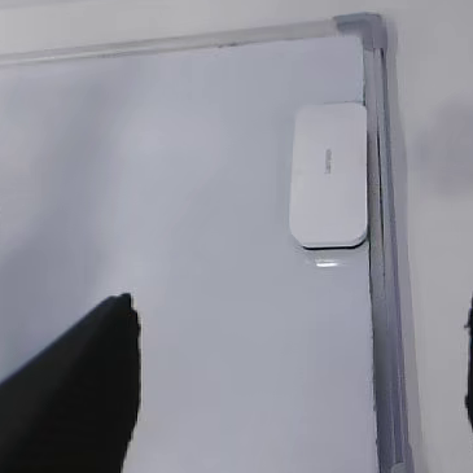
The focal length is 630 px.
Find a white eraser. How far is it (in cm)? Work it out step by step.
Pixel: (327, 205)
Opposite edges: (292, 175), (366, 175)
Span in the image = 366 - 292 = 74 px
Actual span ~ 5.9 cm
Depth = focal length * actual span / span in the image = 630 * 5.9 / 74 = 50.2 cm
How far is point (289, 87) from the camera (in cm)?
59.5
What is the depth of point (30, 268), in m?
0.55
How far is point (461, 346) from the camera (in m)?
0.46
